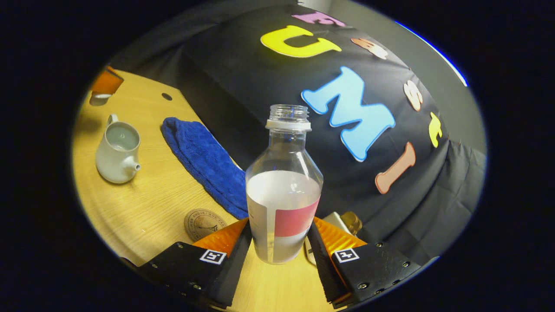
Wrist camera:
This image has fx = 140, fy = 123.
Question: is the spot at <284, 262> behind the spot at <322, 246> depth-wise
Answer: yep

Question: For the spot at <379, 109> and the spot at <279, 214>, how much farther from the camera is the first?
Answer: by 368 mm

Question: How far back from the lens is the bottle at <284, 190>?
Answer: That's 76 mm.

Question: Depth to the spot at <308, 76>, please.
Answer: 443 mm, roughly.

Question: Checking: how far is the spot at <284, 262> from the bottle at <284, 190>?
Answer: Estimated: 126 mm.

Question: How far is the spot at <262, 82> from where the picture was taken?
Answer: 459 mm.

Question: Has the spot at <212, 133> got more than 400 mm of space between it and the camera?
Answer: yep

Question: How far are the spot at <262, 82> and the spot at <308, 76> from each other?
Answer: Around 183 mm.

